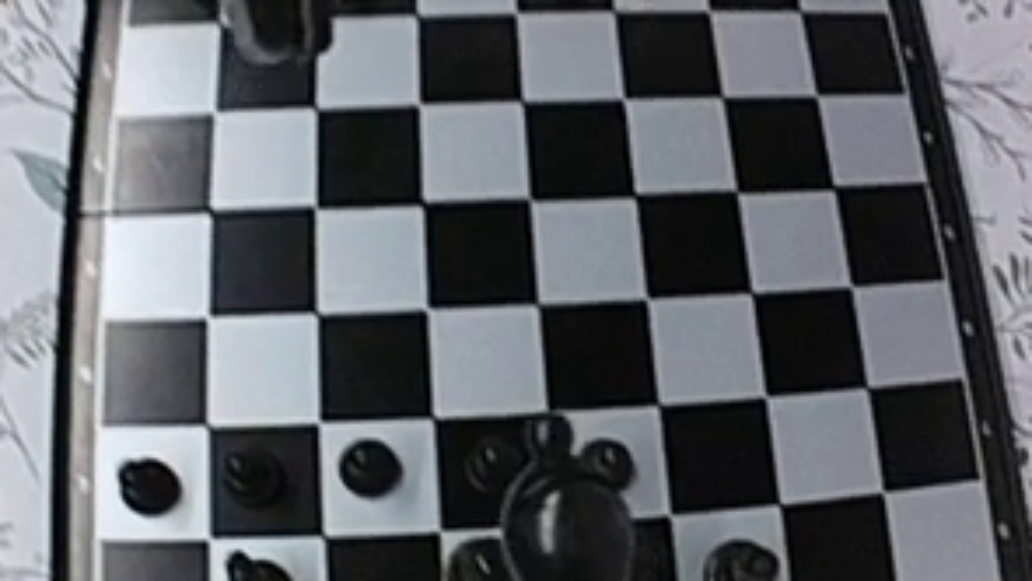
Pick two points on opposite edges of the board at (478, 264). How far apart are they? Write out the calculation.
Real size ≈ 27.6 cm
Endpoints: (68, 282), (973, 243)
Size in the image = √((973 − 68)² + (282 − 243)²) = 906 px
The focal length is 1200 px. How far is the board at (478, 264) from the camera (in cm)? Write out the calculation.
Depth = focal length × real size ÷ size in the image = 1200 × 27.6 ÷ 906 = 36.6 cm
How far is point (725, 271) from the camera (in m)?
0.351
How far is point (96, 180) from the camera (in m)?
0.336
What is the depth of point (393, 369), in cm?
32.5
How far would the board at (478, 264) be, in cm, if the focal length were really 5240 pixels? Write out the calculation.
Depth = focal length × real size ÷ size in the image = 5240 × 27.6 ÷ 906 = 159.6 cm
